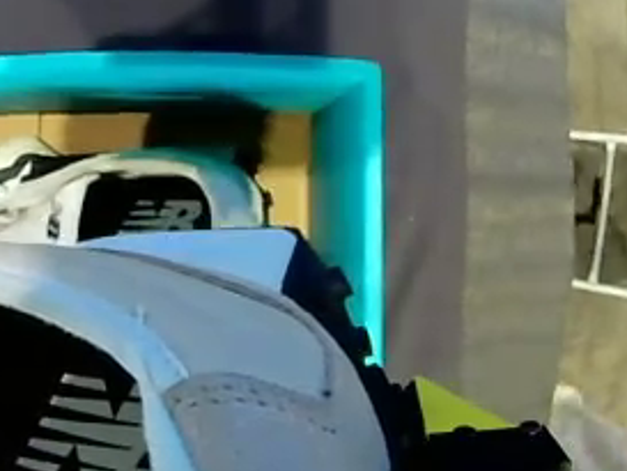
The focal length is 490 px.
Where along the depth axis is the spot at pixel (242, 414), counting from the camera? Somewhere near 6.7 cm.
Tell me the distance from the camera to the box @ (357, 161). Close to 24.2 cm.
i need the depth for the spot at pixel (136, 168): I'd say 25.3 cm.
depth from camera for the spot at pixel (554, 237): Around 41.2 cm.
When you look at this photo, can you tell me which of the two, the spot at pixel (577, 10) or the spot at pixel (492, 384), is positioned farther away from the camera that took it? That's the spot at pixel (577, 10).
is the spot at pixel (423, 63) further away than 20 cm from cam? yes
